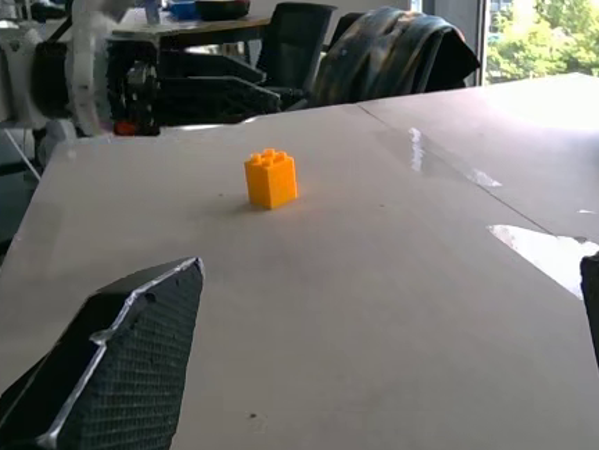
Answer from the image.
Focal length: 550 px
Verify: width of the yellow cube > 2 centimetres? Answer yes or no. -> Yes.
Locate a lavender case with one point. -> Not in the image.
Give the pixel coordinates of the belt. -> Not found.
